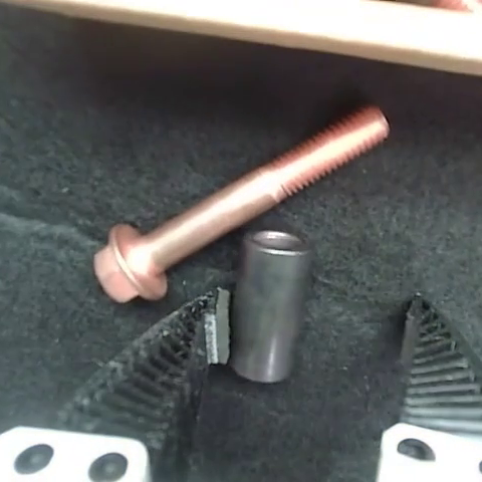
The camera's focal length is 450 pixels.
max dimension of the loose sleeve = 43 millimeters
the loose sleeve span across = 21 millimeters
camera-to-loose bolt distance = 124 millimeters
